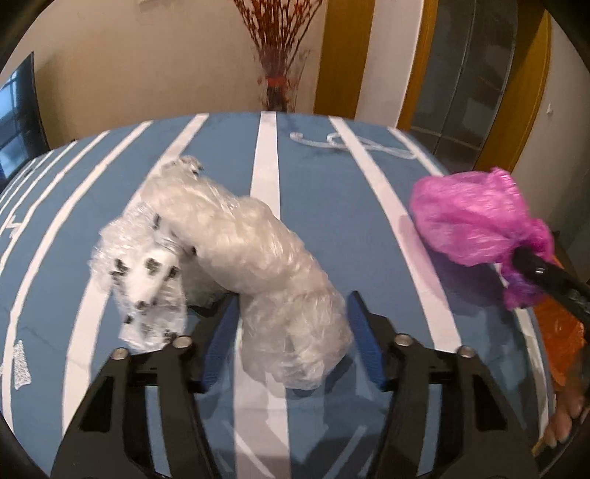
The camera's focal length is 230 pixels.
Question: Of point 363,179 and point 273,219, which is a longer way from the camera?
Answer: Point 363,179.

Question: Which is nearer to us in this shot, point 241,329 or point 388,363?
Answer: Point 388,363.

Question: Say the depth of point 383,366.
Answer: 0.065 m.

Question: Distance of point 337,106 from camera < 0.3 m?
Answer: No.

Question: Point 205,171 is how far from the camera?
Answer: 0.235 m.

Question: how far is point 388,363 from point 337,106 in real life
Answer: 0.874 m.

